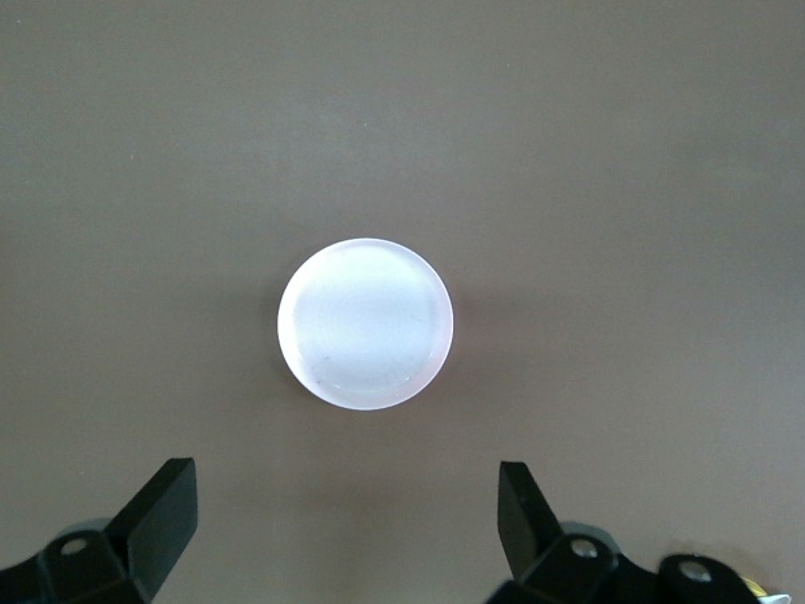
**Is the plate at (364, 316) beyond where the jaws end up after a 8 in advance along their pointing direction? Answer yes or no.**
Yes.

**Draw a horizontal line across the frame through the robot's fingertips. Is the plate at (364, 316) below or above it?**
Above.

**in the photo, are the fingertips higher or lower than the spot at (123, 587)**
Higher.

